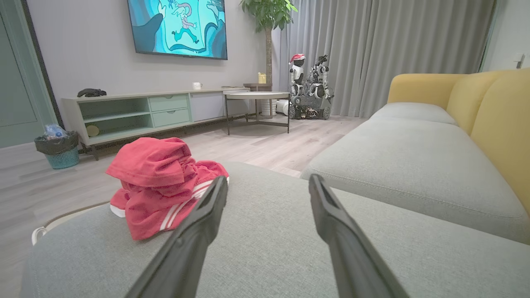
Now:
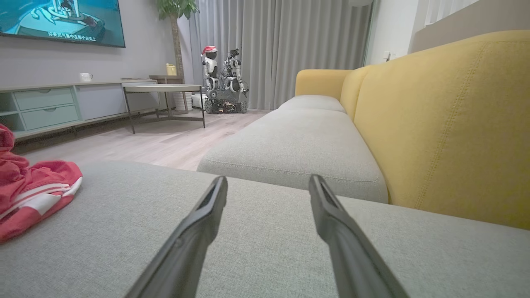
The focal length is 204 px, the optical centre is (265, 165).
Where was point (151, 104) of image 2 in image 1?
[244, 109]
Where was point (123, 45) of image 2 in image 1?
[226, 58]
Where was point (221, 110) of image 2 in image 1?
[303, 116]
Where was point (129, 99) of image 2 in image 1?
[228, 105]
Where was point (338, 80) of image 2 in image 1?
[445, 87]
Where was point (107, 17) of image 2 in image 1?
[215, 34]
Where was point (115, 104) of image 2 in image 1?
[216, 109]
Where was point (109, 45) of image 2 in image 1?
[216, 58]
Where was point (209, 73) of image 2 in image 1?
[295, 80]
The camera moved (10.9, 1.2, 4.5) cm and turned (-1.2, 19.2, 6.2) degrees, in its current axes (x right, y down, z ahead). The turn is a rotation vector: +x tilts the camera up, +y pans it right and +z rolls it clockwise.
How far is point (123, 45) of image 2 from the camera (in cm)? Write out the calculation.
In image 1: (226, 58)
Lens distortion: small
With the camera's turn undone = (226, 58) rotated by (1.2, -19.2, -6.2) degrees = (132, 46)
Parallax in x = 132 - 123 = 9 px, too small to triangulate
Depth ≈ 237.2 cm
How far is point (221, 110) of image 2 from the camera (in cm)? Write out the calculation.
In image 1: (303, 116)
Lens distortion: small
With the camera's turn undone = (303, 116) rotated by (1.2, -19.2, -6.2) degrees = (228, 111)
Parallax in x = 228 - 221 = 7 px, too small to triangulate
Depth ≈ 328.6 cm
